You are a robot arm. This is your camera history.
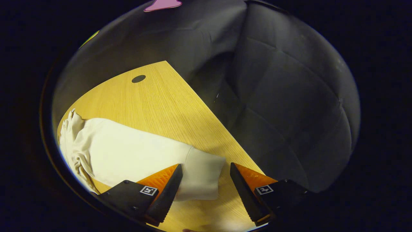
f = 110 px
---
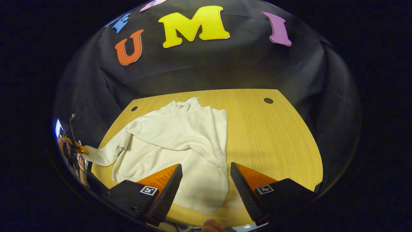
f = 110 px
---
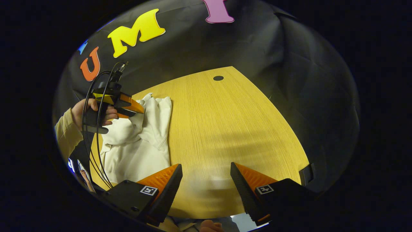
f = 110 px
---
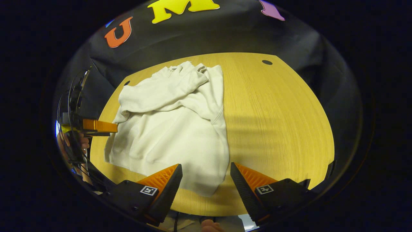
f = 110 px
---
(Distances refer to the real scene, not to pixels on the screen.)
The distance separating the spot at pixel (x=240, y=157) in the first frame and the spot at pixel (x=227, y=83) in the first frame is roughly fifty-four centimetres.
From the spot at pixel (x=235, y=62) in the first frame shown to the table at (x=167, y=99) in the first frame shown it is forty-four centimetres.
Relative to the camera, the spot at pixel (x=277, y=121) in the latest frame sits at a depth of twenty-three centimetres.
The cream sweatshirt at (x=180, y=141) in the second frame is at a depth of thirty-three centimetres.
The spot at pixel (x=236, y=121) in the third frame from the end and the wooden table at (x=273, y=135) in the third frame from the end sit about seventeen centimetres from each other.
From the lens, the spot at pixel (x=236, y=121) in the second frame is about forty centimetres away.
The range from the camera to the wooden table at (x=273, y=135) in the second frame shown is thirty-two centimetres.
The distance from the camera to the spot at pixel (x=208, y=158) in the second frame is twenty-eight centimetres.
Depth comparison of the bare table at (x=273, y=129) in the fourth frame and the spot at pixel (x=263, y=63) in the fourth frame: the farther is the spot at pixel (x=263, y=63) in the fourth frame.
